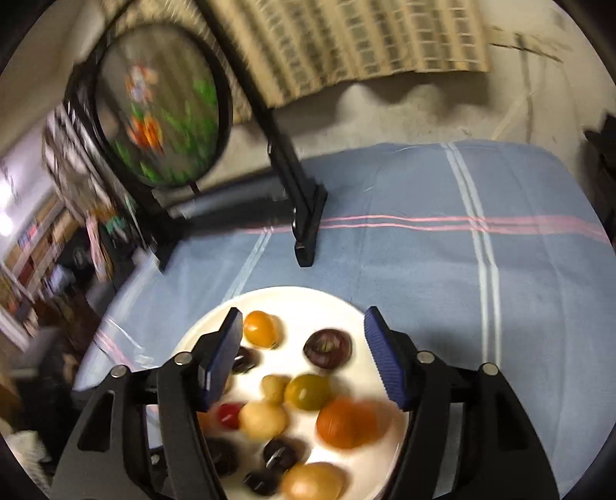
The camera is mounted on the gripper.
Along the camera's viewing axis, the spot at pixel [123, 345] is 32.5 cm out.
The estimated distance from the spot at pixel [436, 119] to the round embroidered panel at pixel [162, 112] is 85.4 cm.
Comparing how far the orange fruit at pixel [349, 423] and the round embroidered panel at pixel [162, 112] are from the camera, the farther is the round embroidered panel.
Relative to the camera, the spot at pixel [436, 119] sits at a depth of 67.2 cm.
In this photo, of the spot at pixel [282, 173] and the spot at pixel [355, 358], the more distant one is the spot at pixel [282, 173].
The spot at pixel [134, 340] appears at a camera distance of 32.6 cm.
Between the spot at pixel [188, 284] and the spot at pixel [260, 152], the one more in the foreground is the spot at pixel [188, 284].
